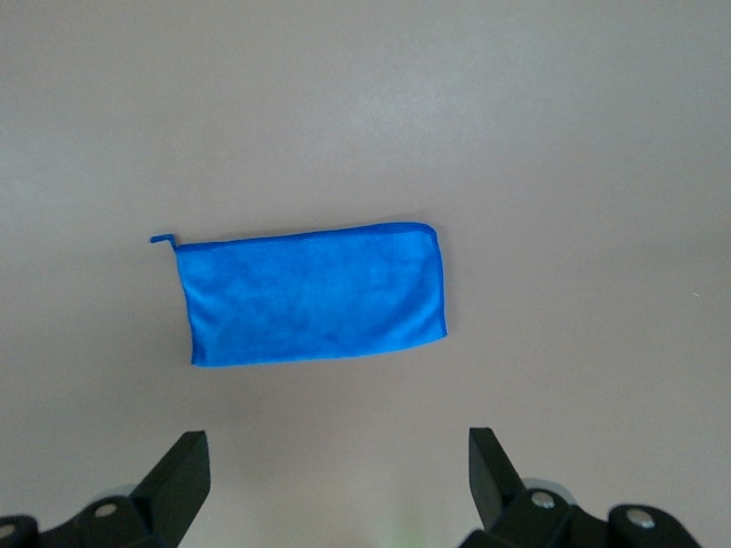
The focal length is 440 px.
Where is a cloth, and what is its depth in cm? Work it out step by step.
Position in the image: (348, 291)
Edges: (186, 300), (443, 287)
Size in the image = √((443 − 186)² + (300 − 287)²) = 257 px
Real size ≈ 29.1 cm
Distance from the camera = focal length × real size ÷ size in the image = 440 × 29.1 ÷ 257 = 49.8 cm
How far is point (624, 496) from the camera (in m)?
0.583
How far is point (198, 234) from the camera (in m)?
0.484
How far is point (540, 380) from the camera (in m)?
0.536
